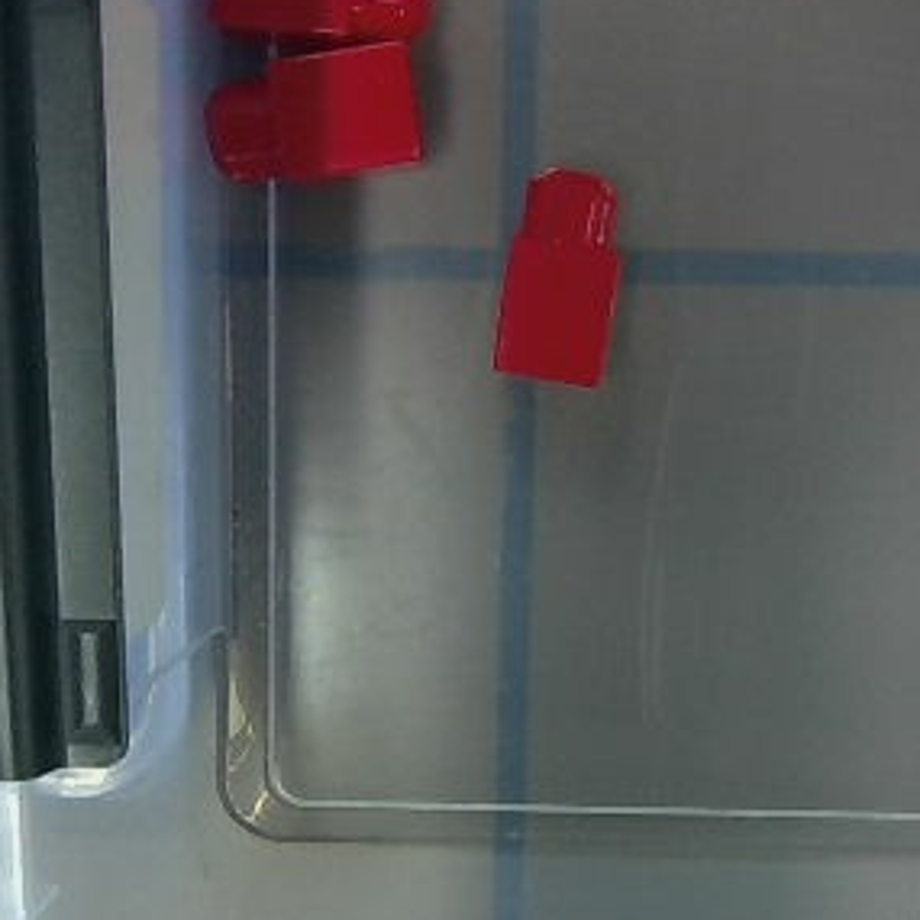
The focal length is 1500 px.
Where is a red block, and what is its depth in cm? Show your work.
Location: (560, 272)
Endpoints: (545, 380), (580, 173)
Size in pixels = sqrt((580 - 545)^2 + (380 - 173)^2) = 210 px
Physical size: about 5.9 cm
Depth = focal length * physical size / size in pixels = 1500 * 5.9 / 210 = 42.1 cm
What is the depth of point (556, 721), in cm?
48.2
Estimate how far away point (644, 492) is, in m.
0.465
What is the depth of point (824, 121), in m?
0.439
